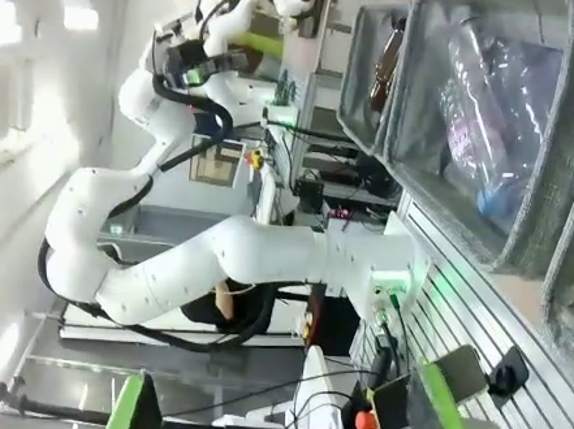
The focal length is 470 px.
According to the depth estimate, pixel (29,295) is 10.7 ft from the camera.
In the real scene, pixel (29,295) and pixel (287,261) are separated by 10.3 ft, point to point.
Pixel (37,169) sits 10.5 ft from the camera.
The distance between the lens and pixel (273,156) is 8.0 ft.
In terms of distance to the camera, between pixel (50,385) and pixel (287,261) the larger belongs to pixel (50,385).
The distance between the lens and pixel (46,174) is 11.1 ft.
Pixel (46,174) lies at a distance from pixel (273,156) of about 6.8 ft.
